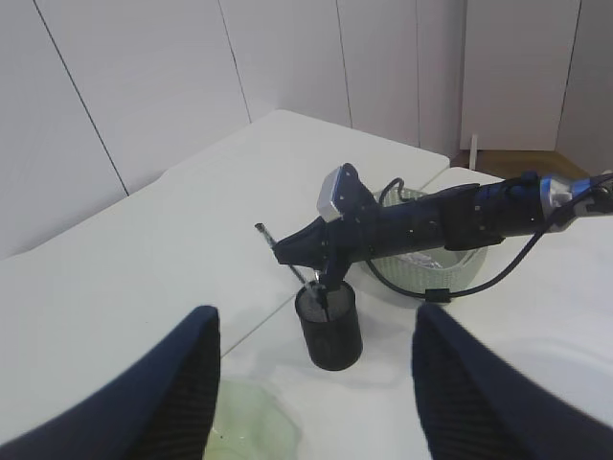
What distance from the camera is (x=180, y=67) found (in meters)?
1.135

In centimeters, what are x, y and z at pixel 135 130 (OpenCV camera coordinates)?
(-40.6, -19.8, 111.5)

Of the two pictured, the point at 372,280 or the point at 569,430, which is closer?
the point at 569,430

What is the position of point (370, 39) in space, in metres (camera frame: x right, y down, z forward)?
(0.207, -0.580, 1.569)

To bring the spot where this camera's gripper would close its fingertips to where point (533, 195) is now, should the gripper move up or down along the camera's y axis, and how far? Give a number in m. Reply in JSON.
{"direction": "up", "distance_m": 0.050}

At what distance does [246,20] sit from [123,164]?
1.570ft

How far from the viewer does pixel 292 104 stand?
143.2 cm

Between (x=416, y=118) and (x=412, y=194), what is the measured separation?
120.4cm

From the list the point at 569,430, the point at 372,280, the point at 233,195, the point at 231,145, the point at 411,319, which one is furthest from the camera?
the point at 231,145

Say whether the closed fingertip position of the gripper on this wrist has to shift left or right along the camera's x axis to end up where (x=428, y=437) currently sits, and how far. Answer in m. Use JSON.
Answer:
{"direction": "right", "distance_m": 0.025}

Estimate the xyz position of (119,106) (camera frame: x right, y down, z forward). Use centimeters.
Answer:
(-42.5, -24.3, 106.9)

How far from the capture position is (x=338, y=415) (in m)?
0.603

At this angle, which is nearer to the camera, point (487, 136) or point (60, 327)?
point (60, 327)

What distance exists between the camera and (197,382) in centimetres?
9.9

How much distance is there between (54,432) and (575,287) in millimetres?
769

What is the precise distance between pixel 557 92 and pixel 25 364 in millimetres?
1960

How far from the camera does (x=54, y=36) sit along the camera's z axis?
0.928 meters

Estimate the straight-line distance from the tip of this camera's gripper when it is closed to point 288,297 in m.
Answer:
0.669

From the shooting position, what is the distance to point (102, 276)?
2.985ft

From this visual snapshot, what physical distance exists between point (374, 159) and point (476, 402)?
3.376 feet

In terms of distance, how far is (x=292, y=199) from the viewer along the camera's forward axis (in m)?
1.008

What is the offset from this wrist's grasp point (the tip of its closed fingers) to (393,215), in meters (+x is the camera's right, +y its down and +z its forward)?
(0.095, -0.031, 0.414)

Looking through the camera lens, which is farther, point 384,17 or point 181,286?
point 384,17

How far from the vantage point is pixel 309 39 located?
54.49 inches

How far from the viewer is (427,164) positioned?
3.393 ft

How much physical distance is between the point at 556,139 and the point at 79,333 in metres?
1.944

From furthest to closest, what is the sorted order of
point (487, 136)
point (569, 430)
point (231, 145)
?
1. point (487, 136)
2. point (231, 145)
3. point (569, 430)
